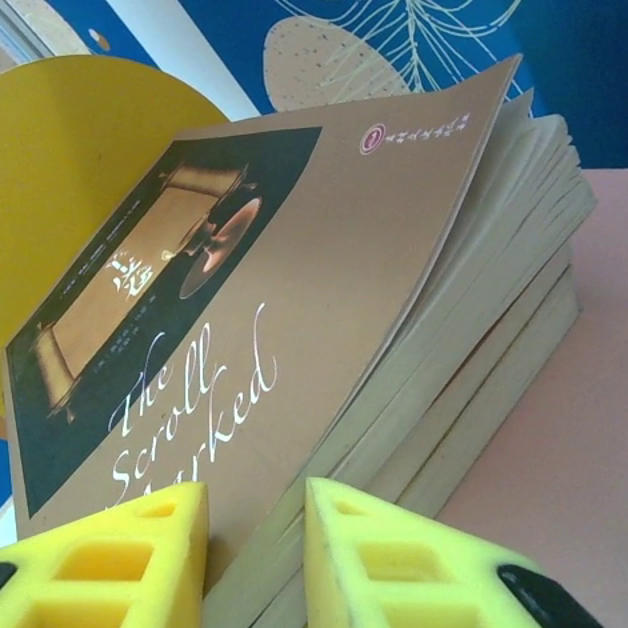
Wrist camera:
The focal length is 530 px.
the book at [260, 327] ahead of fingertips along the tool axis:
3.5 centimetres
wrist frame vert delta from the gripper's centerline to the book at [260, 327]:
up: 1.8 centimetres
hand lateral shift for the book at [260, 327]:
right: 0.1 centimetres
